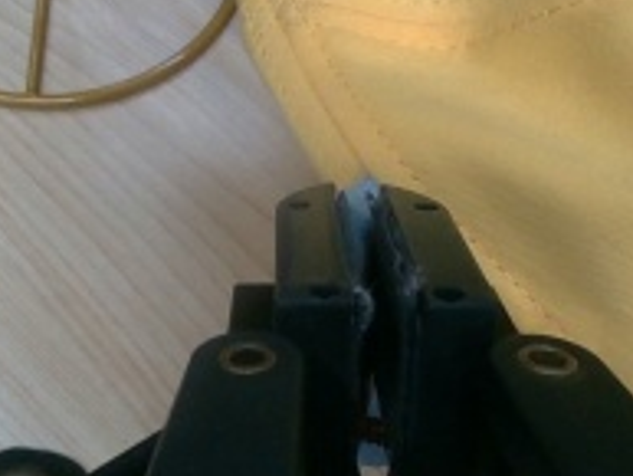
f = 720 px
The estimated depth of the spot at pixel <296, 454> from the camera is 6.1cm.
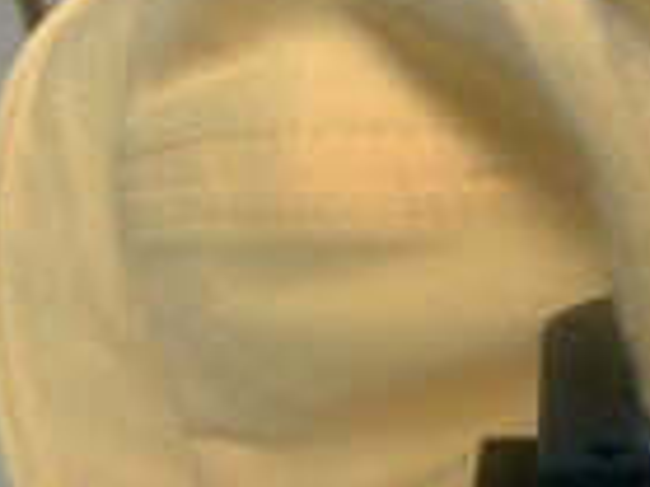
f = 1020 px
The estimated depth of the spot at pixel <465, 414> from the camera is 13.6cm.
